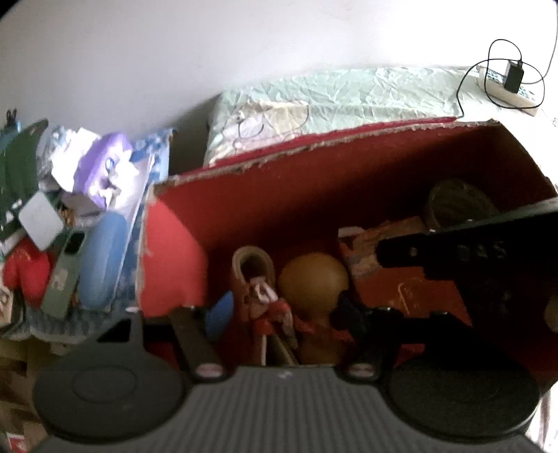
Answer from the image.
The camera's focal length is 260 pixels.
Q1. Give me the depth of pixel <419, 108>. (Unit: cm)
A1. 37 centimetres

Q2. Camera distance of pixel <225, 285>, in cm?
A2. 24 centimetres

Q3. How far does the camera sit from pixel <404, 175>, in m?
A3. 0.20 metres

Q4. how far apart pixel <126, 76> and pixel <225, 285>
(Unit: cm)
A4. 51 centimetres

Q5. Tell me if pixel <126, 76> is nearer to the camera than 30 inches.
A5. Yes

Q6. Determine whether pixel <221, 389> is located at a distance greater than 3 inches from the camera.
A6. No

